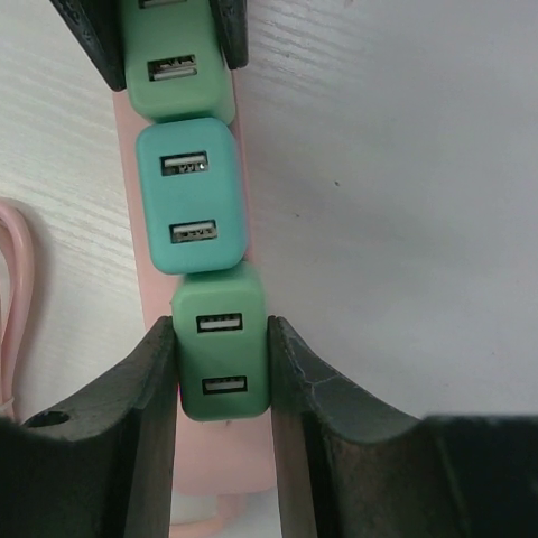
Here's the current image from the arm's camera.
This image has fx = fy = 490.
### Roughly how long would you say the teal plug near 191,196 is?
0.04 metres.

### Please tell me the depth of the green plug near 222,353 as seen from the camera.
0.13 metres.

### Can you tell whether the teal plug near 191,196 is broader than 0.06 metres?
No.

